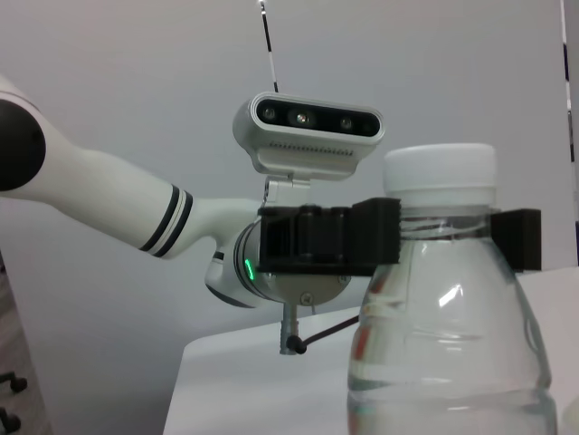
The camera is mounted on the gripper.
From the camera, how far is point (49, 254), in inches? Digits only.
29.5
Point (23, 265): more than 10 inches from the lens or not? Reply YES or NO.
YES.
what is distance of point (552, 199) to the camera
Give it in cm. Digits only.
81.5
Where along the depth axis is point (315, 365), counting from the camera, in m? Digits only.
0.647
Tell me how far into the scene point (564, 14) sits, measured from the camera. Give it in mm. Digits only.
759
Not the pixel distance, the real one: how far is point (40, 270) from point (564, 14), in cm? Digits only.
79.8
